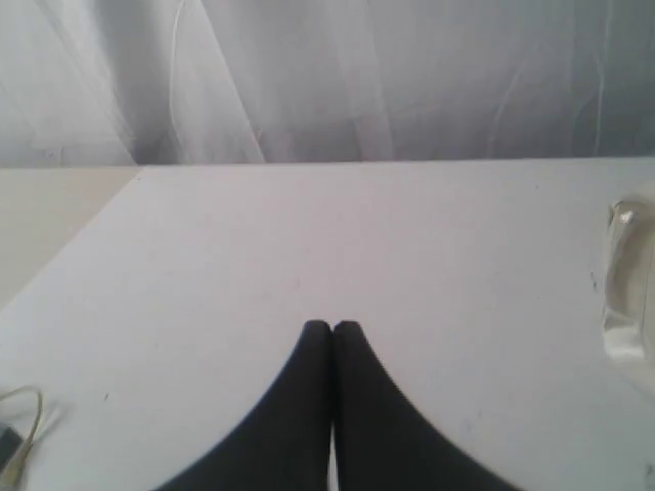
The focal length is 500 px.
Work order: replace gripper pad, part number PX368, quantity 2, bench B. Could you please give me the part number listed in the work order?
The part number listed is PX368.

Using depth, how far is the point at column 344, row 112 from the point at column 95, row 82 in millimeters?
456 mm

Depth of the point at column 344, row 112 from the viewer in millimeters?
845 mm

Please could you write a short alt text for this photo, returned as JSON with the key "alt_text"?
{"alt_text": "Dark pointed gripper fingers over a mostly bare pale tabletop, with a translucent sheet behind it and a shiny beige item at the right edge."}

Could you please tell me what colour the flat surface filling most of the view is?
White

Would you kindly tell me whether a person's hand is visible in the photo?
No

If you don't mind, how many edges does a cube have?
Twelve edges

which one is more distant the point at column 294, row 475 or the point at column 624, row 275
The point at column 624, row 275

